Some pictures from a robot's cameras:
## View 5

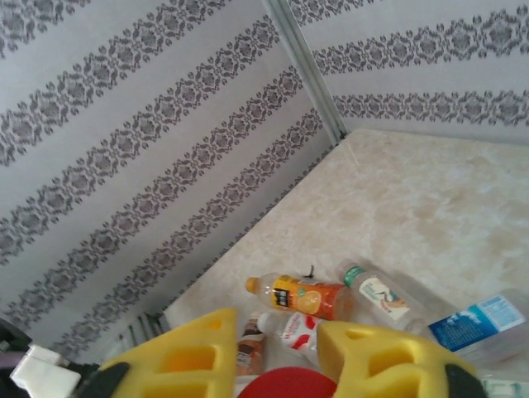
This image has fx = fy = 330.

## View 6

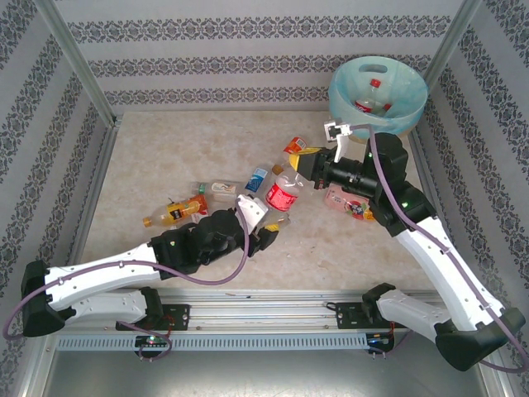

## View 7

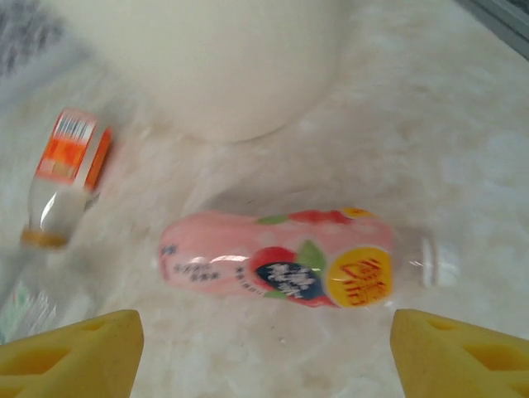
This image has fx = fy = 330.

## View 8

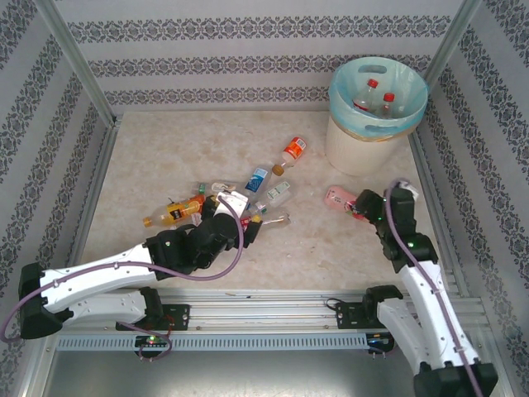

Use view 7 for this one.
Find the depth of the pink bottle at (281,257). Approx. 21.2 cm.
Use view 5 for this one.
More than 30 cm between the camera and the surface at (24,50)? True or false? True.
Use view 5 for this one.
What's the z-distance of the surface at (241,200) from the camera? Approx. 87.6 cm.
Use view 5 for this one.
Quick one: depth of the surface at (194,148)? Approx. 77.1 cm.
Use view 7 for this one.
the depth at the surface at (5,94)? Approx. 51.9 cm.
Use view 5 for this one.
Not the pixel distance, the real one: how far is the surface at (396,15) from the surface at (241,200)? Approx. 53.7 cm.
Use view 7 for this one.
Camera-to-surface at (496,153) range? Approx. 25.1 cm.
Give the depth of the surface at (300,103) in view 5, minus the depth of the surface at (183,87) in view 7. 63.2 cm.
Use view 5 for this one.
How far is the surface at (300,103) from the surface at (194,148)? Approx. 32.3 cm.
